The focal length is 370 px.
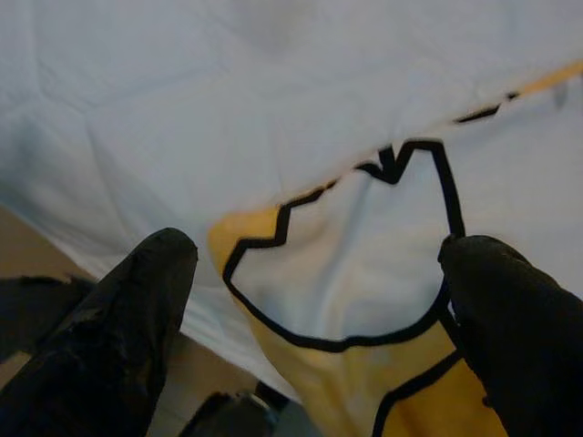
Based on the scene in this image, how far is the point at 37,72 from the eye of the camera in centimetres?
22.1

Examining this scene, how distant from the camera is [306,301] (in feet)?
0.559

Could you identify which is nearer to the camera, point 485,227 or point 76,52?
point 485,227

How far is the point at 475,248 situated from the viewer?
9.1 cm

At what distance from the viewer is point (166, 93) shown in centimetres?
20.5

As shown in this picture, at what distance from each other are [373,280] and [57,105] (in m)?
0.207

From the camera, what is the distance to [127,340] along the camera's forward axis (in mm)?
62

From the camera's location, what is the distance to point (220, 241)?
181mm

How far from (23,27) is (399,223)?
0.250 m

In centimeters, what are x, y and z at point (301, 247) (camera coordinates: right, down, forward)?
(0.6, 1.4, 17.1)

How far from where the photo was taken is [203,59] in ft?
0.674

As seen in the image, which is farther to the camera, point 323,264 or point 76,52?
point 76,52

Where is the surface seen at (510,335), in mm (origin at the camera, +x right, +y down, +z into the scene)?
(42, 22, 70)

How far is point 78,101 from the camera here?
21.6cm

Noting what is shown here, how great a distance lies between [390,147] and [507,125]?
0.172 ft

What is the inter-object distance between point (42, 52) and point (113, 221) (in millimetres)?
111

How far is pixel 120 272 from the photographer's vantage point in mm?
74

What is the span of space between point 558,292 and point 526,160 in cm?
10.9

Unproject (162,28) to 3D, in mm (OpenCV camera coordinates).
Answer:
(-73, -110, 212)

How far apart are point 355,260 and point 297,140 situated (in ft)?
0.224
